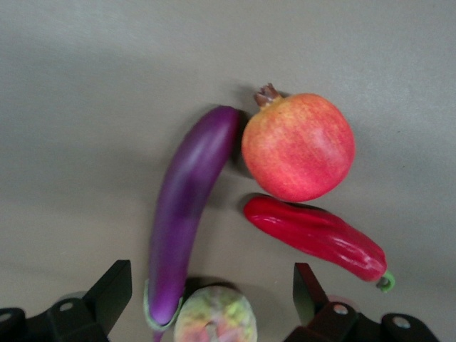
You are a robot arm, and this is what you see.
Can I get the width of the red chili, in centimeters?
That'd be about 4.0 centimetres.
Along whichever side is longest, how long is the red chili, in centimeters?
I'd say 13.1 centimetres.
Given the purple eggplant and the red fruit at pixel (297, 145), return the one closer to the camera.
The red fruit sits closer.
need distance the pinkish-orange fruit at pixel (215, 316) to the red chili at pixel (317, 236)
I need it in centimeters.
Straight line: 11.1 centimetres.
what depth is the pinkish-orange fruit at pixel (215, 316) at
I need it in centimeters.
It's roughly 23.6 centimetres from the lens.
